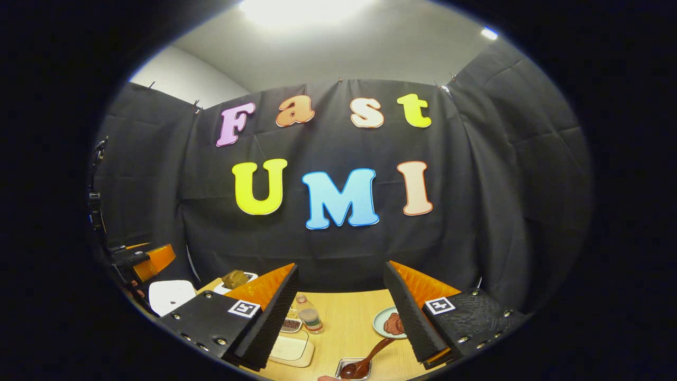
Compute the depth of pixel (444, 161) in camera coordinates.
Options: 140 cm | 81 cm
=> 81 cm
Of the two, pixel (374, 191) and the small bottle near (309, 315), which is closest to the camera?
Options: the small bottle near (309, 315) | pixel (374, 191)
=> the small bottle near (309, 315)
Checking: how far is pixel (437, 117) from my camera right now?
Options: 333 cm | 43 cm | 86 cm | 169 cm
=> 86 cm
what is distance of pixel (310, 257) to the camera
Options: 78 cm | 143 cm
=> 78 cm
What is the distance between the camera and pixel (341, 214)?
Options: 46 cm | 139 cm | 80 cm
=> 80 cm
